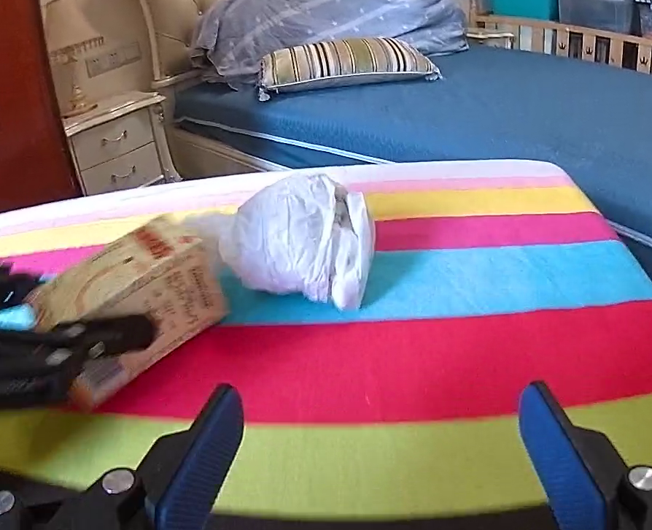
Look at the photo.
Please tell me the depth of the box located at (x=144, y=292) as seen from the camera. Measure in cm.
20.4cm.

Quick one: depth of the nightstand located at (x=122, y=146)? Measure in cm.
153.5cm.

depth from camera for the blue cover located at (x=530, y=117)
Measure in cm.
91.4cm.

How far is the spot at (x=232, y=52) from me, looking through this camera? Measure in cm.
149.7cm.

Which has the lower depth value, the spot at (x=494, y=134) or the spot at (x=548, y=282)?
The spot at (x=548, y=282).

How much distance separates the camera from the spot at (x=321, y=484)? Measure in cm.
15.9cm.

The spot at (x=370, y=229) closer than the spot at (x=99, y=101)?
Yep.

